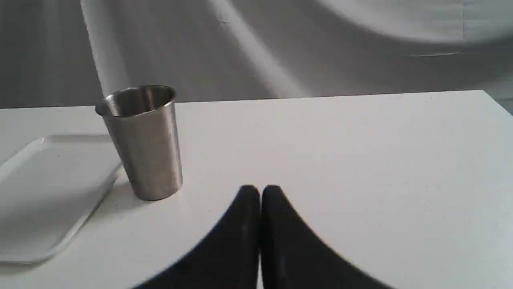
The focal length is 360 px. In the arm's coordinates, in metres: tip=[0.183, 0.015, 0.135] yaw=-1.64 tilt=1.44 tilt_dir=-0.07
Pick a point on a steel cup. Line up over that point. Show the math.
Steel cup: pixel (144, 141)
Where the gripper would land: below the picture
Offset right in the picture: about -0.132 m
Offset up in the picture: about 0.250 m
Picture right, in the arm's axes = (cos(yaw), sin(yaw)) = (cos(-1.64), sin(-1.64)) = (-0.069, -0.998)
Picture up, in the arm's axes = (-sin(yaw), cos(yaw)) = (0.998, -0.069)
Move = offset right * picture right + offset up * picture up = -0.132 * (-0.069, -0.998) + 0.250 * (0.998, -0.069) = (0.259, 0.114) m
Goal = tip + move = (0.183, 0.015) + (0.259, 0.114) = (0.442, 0.129) m
Distance to move = sqrt(0.259^2 + 0.114^2) = 0.283 m
Already lined up (within 0.02 m)? 0.283 >= 0.02, so no
